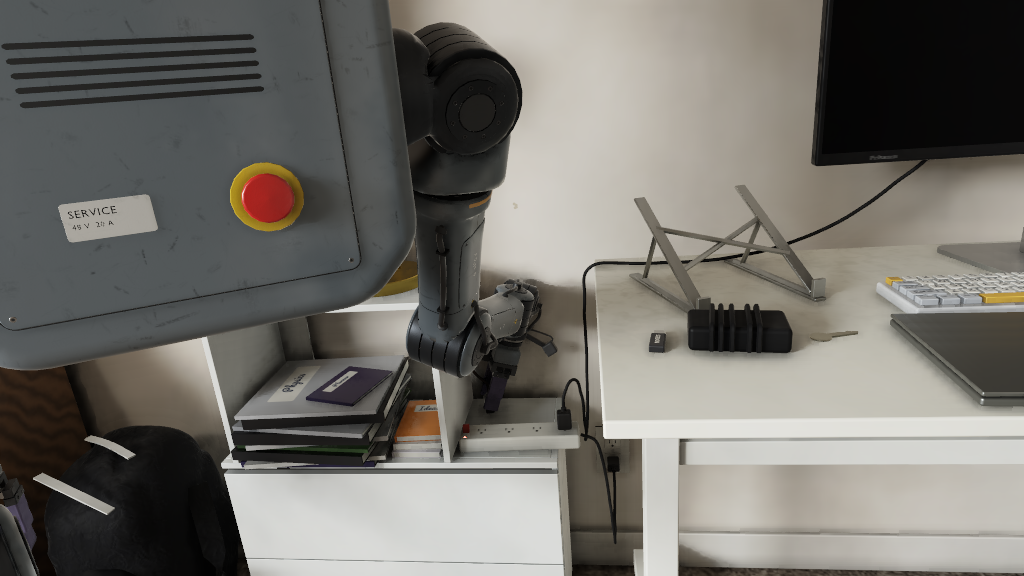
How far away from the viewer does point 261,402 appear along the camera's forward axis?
1091 mm

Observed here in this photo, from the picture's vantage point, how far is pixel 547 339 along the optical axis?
1.24 meters

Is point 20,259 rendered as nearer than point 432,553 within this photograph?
Yes

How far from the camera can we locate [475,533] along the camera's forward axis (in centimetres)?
110.0

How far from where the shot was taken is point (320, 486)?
110.5 centimetres

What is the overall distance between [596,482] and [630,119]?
76.9 cm

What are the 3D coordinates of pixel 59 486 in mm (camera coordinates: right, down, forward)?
(-800, 351, 1071)

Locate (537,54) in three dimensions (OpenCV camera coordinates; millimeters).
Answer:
(45, -410, 1065)

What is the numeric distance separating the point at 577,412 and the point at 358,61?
0.99 meters

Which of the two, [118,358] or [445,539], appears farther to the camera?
[118,358]

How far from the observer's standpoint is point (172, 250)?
405 mm

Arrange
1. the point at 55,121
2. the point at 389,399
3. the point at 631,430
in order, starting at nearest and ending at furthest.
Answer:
the point at 55,121
the point at 631,430
the point at 389,399

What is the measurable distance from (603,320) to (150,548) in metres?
0.95

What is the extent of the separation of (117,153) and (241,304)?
12.2cm

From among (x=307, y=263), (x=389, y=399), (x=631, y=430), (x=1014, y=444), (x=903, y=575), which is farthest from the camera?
(x=903, y=575)

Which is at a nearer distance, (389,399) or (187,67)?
(187,67)

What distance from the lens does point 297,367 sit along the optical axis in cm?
122.6

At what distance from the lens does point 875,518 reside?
128.0 cm

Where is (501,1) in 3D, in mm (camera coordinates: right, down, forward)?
(-18, -494, 1044)

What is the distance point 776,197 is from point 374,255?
87.3 cm

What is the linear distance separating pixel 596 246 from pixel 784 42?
18.40 inches

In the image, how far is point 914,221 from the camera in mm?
1083

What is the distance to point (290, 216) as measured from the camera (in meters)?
0.43
